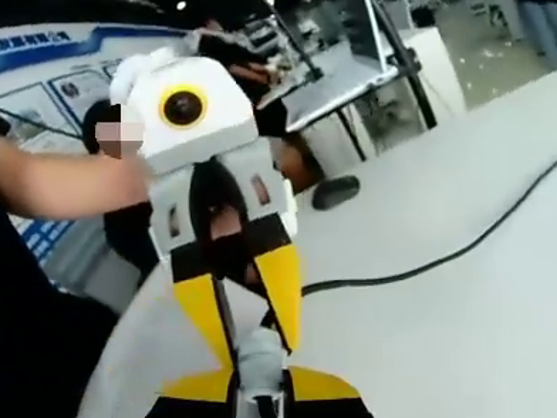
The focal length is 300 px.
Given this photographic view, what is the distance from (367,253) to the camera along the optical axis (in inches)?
16.20

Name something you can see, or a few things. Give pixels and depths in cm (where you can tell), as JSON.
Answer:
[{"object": "thin dark cable", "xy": [273, 415]}, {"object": "gland", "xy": [262, 363], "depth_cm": 10.6}]

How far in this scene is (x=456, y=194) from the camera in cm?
39.8

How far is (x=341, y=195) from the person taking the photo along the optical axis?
54.2 centimetres

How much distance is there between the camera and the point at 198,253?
0.509 feet

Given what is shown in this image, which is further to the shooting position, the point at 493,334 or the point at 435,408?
the point at 493,334

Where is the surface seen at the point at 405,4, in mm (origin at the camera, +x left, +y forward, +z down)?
(-1062, 1859, -1639)

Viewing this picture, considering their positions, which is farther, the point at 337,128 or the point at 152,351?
the point at 337,128

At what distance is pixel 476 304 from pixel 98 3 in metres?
3.31

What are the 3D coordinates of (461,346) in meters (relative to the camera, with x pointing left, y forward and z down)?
(-0.181, 0.231, 0.128)

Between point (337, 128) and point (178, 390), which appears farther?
point (337, 128)

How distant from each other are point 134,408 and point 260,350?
24.0 cm

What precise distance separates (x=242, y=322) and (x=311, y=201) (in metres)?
0.28

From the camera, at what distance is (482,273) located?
27.8 cm

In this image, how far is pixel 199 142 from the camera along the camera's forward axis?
0.16 meters

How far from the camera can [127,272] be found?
4.740ft

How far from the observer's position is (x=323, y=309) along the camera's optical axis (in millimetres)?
370

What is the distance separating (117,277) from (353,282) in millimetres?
1391
